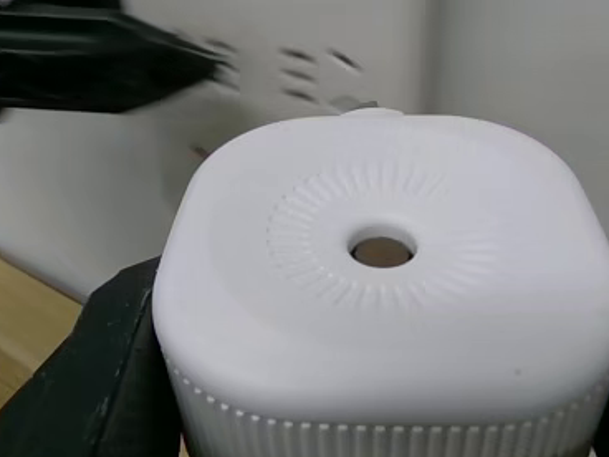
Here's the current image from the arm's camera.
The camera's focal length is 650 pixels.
Q1. the depth at point 388,260, in m? Round it. Reply in plain English.
A1. The photo places point 388,260 at a depth of 0.08 m.

Q2. I need to know which is nearer the camera, point 239,345 or point 293,192. Reply in plain English.
A2. Looking at point 239,345 and point 293,192, the camera sits closer to point 239,345.

Q3. With point 196,437 as zero, what's the depth of point 388,143, in m? Round it. Reply in plain English.
A3. Relative to point 196,437, point 388,143 is further back by 0.02 m.

Q4. Can you measure point 454,373 to point 388,143, in m? Round it. Reply in plain English.
A4. The 3D distance between point 454,373 and point 388,143 comes to 0.04 m.

Q5. Estimate the distance that separates point 196,437 and point 498,275. (Unit: m) Round it. Reply in plain English.
A5. Point 498,275 lies at a distance from point 196,437 of about 0.04 m.

Q6. what depth is point 454,373 at
(Unit: m) Round it. Reply in plain English.
A6. From where the picture was taken, point 454,373 is about 0.06 m away.

Q7. How far is point 498,275 from me, looking through this camera, in m? Round it. Reply in plain English.
A7. Point 498,275 appears at a camera distance of 0.07 m.

Q8. How far is point 293,192 away from point 239,345, in m? Round it. Reply in plain English.
A8. Between point 293,192 and point 239,345, the distance is 0.03 m.

